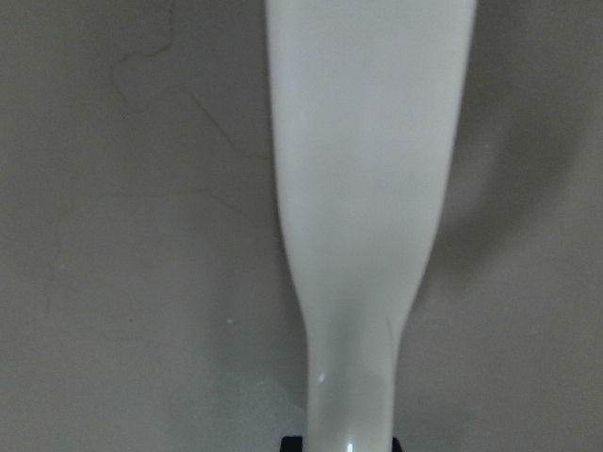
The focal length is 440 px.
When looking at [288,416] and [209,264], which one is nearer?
[209,264]

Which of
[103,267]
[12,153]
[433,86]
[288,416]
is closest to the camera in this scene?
[433,86]

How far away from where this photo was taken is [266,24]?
5.15 inches

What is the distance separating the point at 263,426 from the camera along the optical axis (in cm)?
21.3

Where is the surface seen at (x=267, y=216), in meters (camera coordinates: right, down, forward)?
(-0.013, -0.003, 0.160)

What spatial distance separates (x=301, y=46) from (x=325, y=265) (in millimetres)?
69

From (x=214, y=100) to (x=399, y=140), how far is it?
0.061m

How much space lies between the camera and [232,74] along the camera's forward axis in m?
0.138

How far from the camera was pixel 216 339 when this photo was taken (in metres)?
0.190

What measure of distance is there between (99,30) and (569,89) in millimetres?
146

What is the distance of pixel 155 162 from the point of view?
0.154 m

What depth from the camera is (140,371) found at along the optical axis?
0.666 feet

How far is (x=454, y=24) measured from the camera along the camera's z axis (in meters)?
0.126

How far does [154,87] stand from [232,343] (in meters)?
0.110

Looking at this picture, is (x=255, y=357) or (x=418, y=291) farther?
(x=255, y=357)

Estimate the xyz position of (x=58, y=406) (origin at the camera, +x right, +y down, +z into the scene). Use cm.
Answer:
(-12.3, 9.2, 21.9)

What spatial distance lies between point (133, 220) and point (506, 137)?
135 mm

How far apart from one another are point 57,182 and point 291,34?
0.101 m

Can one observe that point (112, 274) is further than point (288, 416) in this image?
No

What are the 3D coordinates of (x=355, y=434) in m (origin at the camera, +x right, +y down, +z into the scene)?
(0.018, 0.070, 0.145)

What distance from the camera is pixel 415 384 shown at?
0.193 m

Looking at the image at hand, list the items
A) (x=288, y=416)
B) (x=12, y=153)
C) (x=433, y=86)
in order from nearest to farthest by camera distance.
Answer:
(x=433, y=86) < (x=12, y=153) < (x=288, y=416)

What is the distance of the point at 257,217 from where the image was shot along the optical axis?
0.161m
